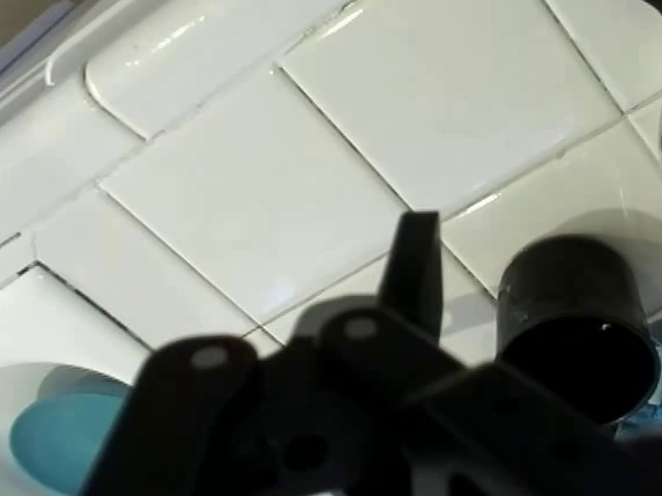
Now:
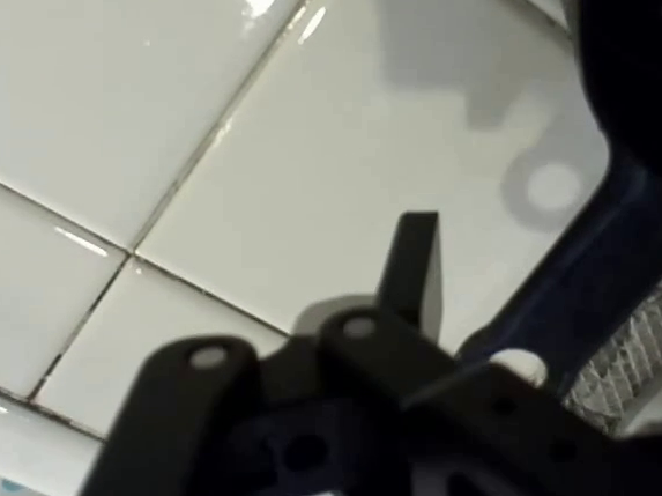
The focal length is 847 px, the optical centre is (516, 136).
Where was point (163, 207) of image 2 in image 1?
[285, 311]
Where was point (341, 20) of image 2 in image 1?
hidden
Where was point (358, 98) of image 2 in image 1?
hidden
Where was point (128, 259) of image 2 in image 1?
[259, 326]
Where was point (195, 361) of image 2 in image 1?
on the gripper
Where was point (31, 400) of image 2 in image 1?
hidden
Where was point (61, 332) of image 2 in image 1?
hidden
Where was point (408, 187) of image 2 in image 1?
hidden
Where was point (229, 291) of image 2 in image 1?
hidden
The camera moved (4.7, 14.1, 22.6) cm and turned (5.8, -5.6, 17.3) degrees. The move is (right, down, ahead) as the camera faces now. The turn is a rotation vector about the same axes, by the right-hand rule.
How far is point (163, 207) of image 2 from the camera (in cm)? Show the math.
Same point in image 1: (285, 311)
Lens distortion: small
With the camera's turn undone = (285, 311) rotated by (-5.8, 5.6, -17.3) degrees = (441, 447)
Disparity in x = 441 - 163 = 278 px
Pixels from centre = 441 - 516 = -75 px
Depth = (focal length · move right - pixels from centre · move ahead) / disparity = (847 · 4.7 - (-75) · 22.6) / 278 = (3980.9 - (-1695)) / 278 = 5675.9 / 278 = 20.4 cm
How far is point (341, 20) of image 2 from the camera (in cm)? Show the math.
Same point in image 1: hidden, so can't triangulate
Estimated depth ≈ 19.1 cm
